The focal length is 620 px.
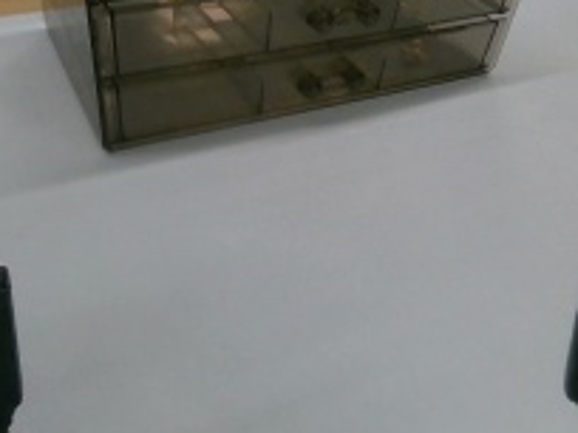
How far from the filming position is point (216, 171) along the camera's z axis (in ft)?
0.94

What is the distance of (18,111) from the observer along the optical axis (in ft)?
0.99

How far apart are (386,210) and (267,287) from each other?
0.07 m

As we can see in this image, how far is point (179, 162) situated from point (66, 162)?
0.172 ft

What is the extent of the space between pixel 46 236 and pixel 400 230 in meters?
0.15

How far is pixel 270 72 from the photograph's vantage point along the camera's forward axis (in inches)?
11.87

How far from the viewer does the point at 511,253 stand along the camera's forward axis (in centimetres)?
27.1

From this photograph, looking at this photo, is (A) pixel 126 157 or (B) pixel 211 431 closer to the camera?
(B) pixel 211 431

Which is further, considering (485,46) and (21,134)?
(485,46)

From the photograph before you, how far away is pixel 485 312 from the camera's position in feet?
0.80

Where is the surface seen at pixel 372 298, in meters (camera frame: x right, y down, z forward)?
(0.032, 0.032, 0.243)

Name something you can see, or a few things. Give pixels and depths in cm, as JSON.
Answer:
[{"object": "cabinet", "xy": [293, 24], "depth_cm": 29.0}]

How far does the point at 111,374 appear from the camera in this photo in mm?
202

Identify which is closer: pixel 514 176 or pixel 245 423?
pixel 245 423

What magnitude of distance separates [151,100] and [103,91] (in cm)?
2.4

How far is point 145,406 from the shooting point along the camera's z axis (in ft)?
0.64

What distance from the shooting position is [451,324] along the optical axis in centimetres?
23.8

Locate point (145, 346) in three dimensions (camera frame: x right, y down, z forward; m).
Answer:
(-0.051, 0.046, 0.212)
